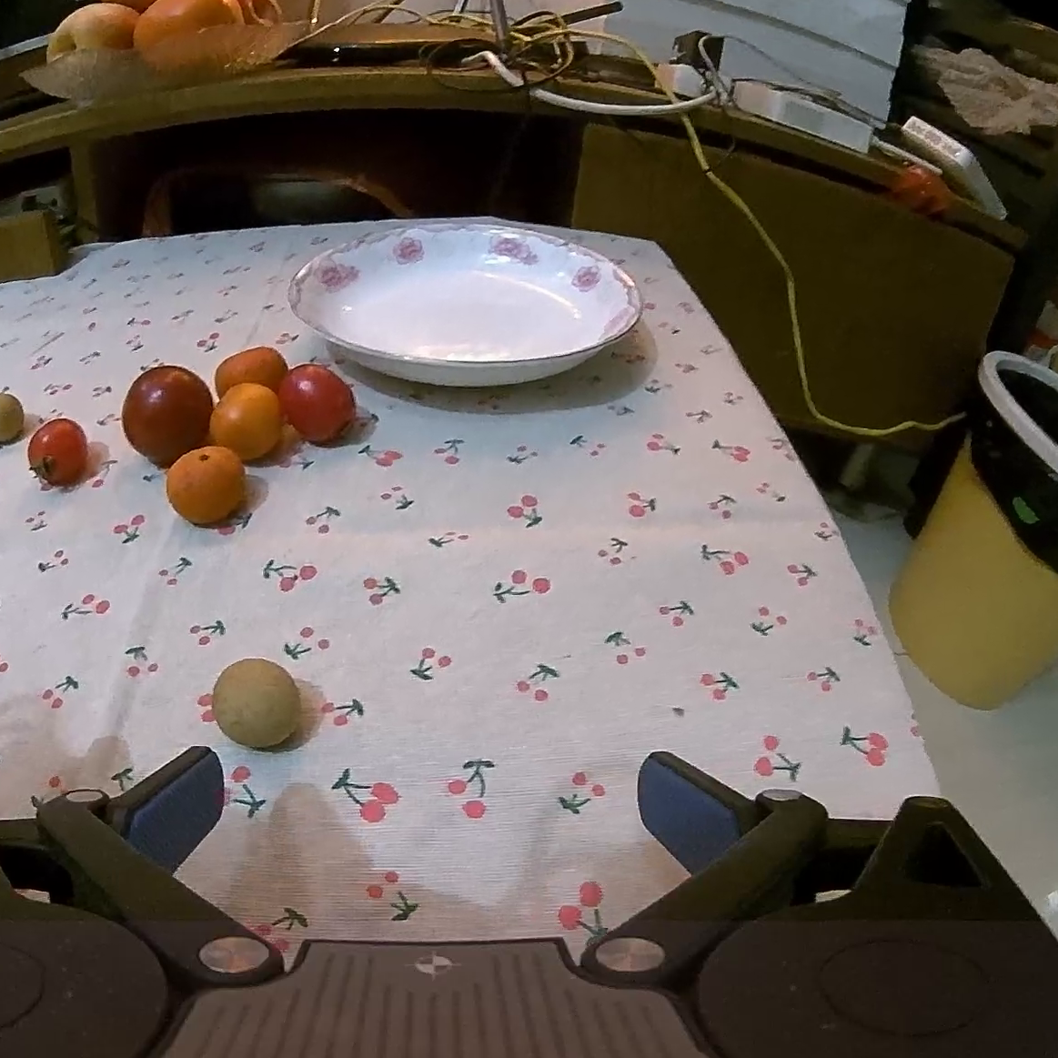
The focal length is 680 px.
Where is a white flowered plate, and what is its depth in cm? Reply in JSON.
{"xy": [464, 308], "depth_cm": 35.5}
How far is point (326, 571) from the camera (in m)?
0.235
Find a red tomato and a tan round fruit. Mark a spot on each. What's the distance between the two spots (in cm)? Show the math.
Red tomato: pixel (316, 402), depth ≈ 27.1 cm
Tan round fruit: pixel (1, 417), depth ≈ 28.0 cm
Difference in the image plane ≈ 16.9 cm
Depth difference = 28.0 − 27.1 = 0.9 cm
Straight-line distance = √(difference in the image plane² + depth difference²) = √(16.9² + 0.9²) = 16.9 cm
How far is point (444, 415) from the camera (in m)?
0.299
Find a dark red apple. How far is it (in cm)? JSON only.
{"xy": [166, 414], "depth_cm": 26.1}
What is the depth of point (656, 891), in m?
0.161
